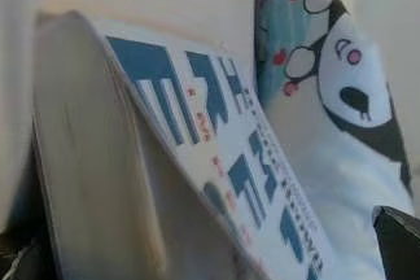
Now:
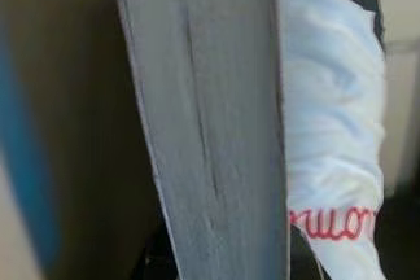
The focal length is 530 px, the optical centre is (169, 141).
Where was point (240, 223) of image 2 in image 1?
out of view
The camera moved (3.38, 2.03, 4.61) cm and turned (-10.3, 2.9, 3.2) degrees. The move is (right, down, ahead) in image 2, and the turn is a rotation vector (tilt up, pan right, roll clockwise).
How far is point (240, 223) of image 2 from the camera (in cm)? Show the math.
Match in image 1: out of view, so can't triangulate
Depth by eye: about 6.3 cm
